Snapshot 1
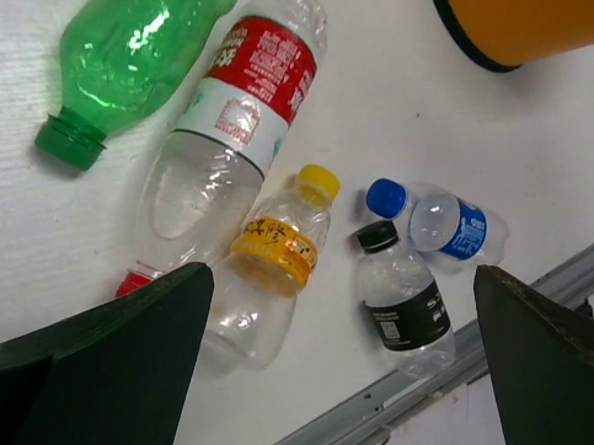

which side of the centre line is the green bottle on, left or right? left
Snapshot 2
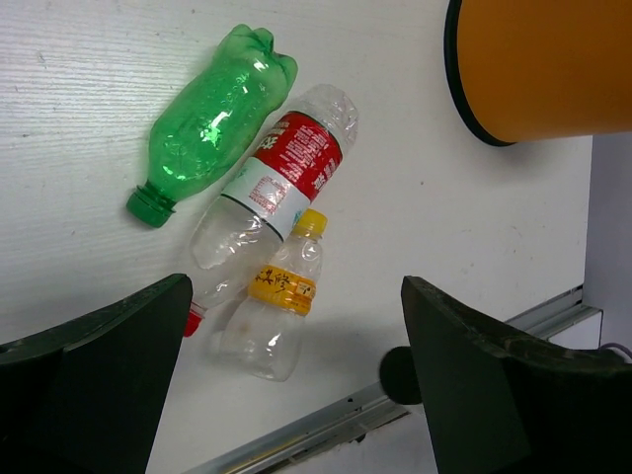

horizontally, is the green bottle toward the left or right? left
